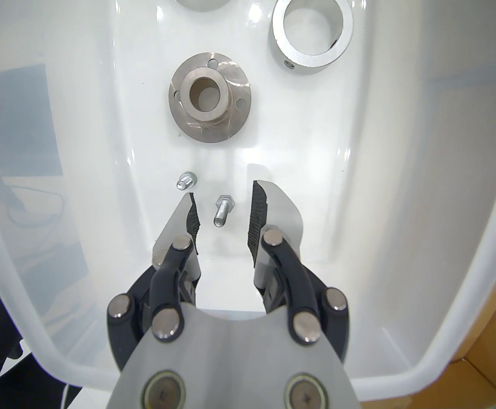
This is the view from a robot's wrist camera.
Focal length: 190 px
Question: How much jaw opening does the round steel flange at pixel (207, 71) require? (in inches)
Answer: 2.1 in

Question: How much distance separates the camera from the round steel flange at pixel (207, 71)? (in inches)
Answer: 4.2 in

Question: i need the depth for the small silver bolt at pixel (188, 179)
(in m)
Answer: 0.141 m

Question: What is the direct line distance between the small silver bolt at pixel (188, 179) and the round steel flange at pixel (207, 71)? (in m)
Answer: 0.072 m

